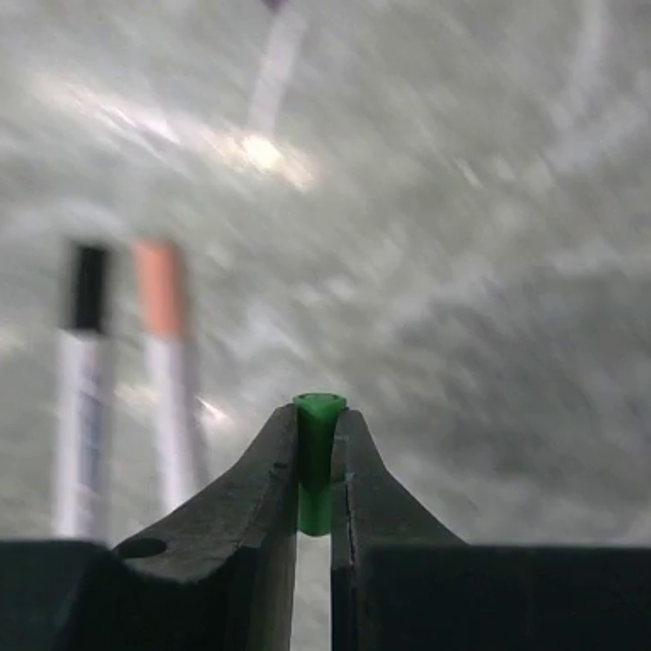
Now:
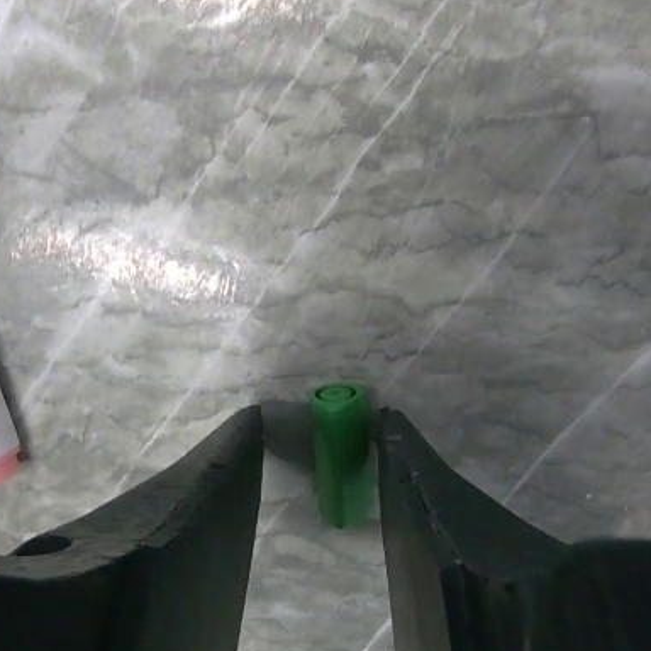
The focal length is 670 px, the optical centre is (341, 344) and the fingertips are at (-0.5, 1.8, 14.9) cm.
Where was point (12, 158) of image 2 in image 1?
[244, 395]
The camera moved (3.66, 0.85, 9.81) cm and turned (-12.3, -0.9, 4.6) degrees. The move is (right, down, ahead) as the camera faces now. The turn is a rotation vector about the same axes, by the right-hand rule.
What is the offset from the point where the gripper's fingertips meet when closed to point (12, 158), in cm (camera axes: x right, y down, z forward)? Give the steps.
Same point in image 1: (244, 395)
Lens distortion: small
With the camera's turn undone = (244, 395) rotated by (12.3, 0.9, -4.6) degrees = (253, 258)
Parallax in x = 253 - 12 = 241 px
Pixels from centre = 253 - 341 = -88 px
Depth = (focal length * move right - pixels from centre * move ahead) / parallax = (670 * 3.66 - (-88) * 9.81) / 241 = (2452.2 - (-863.28)) / 241 = 3315.48 / 241 = 13.8 cm
Right of the camera = (x - centre x) * depth / focal length = (12 - 341) * 13.8 / 670 = -6.8 cm
Down from the camera = (y - centre y) * depth / focal length = (158 - 344) * 13.8 / 670 = -3.8 cm
From the fingertips = (right, down, depth) - fingertips = (-6.8, -3.8, 13.8) - (-0.5, 1.8, 14.9) = (-6.3, -5.6, -1.1) cm
Between the fingers? no
